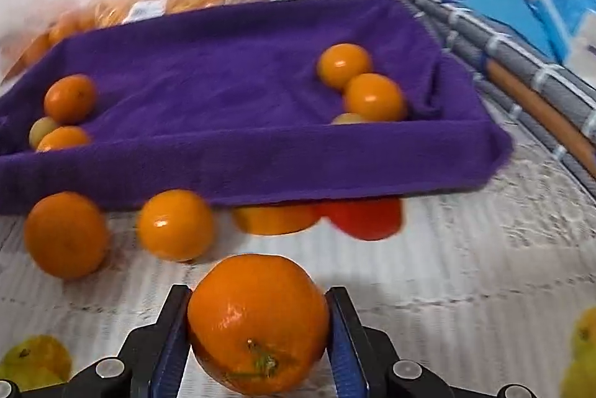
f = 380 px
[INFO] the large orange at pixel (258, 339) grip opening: 39 millimetres
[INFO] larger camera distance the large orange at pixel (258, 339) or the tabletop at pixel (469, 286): the tabletop
